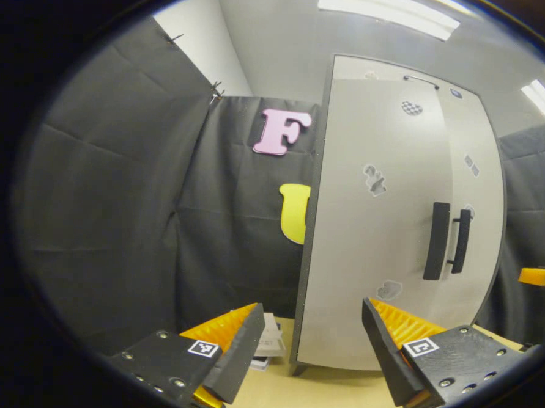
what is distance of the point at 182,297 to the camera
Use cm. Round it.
87
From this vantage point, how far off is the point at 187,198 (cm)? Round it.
98
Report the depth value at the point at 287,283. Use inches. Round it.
35
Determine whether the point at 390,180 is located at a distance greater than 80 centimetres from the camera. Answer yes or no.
No.
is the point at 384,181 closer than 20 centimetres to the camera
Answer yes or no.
No.
